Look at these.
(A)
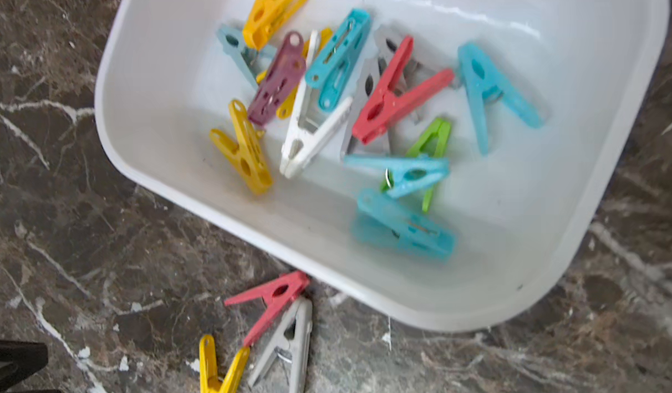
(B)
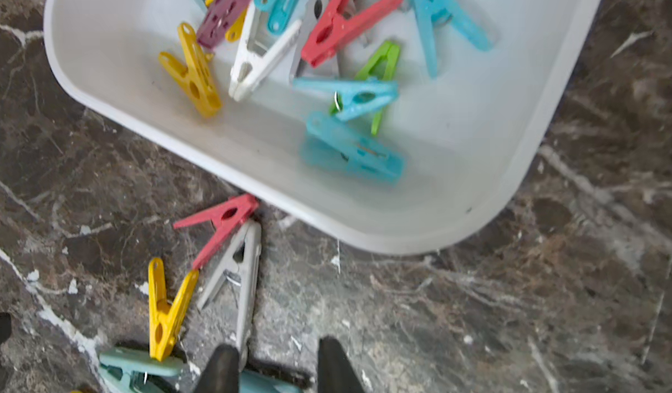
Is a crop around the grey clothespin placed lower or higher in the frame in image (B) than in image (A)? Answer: Higher
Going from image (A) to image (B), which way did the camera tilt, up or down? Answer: Down
